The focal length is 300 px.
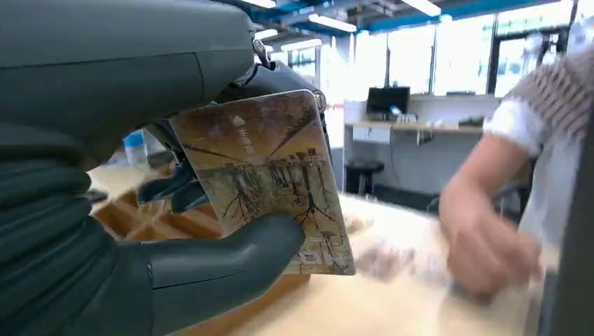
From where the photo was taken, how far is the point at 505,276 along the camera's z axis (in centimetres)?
24.8

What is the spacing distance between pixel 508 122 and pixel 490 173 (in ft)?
0.318

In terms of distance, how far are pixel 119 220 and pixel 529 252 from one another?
0.407m

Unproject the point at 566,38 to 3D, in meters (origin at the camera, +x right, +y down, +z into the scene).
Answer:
(1.265, -0.626, 1.420)

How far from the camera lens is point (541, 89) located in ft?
1.578

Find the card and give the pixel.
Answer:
[270, 174]

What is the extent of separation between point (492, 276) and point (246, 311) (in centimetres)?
21.6

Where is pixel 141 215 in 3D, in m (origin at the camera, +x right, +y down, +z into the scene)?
(-0.168, 0.049, 0.312)

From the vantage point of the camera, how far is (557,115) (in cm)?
46.5

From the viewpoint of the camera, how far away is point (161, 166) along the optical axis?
91.1 cm

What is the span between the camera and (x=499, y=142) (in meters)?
0.503

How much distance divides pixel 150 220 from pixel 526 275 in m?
0.340

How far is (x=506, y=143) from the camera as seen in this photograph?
1.630ft

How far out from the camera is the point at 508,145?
495 millimetres

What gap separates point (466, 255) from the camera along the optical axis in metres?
0.274
